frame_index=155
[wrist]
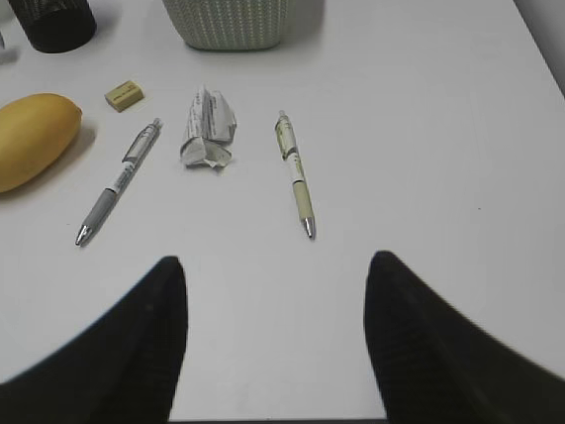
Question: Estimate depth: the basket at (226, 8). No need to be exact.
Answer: 0.48 metres

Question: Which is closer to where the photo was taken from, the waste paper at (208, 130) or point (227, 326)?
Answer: Point (227, 326)

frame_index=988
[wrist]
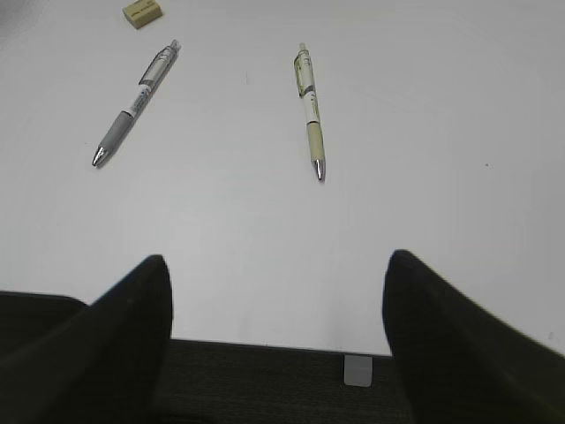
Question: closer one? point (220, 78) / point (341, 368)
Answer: Point (220, 78)

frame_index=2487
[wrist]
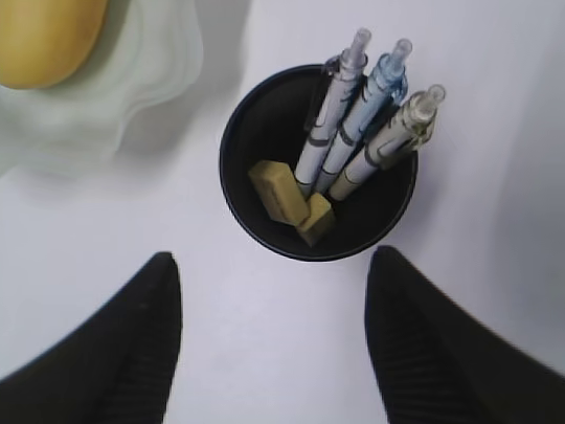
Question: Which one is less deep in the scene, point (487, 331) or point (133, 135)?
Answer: Point (487, 331)

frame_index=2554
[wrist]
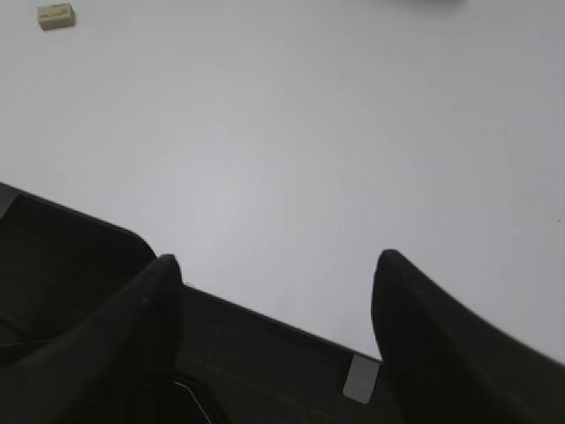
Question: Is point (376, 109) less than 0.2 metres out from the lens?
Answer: No

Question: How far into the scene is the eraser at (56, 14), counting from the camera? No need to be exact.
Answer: 0.42 metres

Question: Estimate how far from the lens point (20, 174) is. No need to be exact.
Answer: 0.36 metres

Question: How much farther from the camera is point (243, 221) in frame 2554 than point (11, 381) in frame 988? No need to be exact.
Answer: 0.28 metres

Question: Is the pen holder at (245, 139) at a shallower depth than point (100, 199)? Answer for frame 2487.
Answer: Yes

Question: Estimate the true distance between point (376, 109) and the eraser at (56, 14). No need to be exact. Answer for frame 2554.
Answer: 0.32 metres

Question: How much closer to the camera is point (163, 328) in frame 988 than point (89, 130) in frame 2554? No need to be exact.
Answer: 0.26 metres

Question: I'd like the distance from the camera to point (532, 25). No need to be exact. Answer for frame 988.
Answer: 0.44 metres

